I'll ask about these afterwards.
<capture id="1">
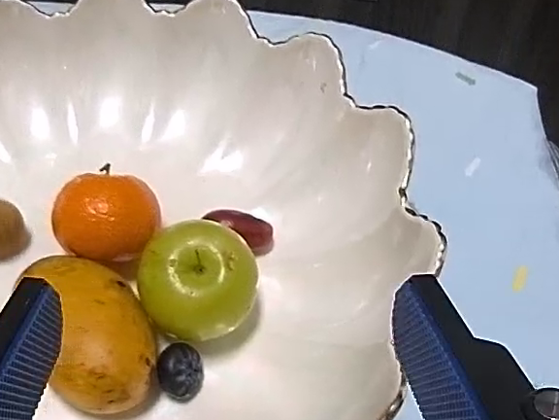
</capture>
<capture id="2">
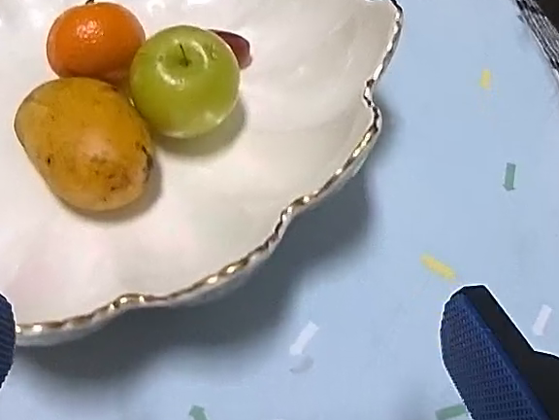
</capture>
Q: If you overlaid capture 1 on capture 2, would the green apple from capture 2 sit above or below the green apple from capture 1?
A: above
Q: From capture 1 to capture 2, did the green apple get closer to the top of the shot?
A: yes
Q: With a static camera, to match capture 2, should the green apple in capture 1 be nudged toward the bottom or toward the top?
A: toward the top
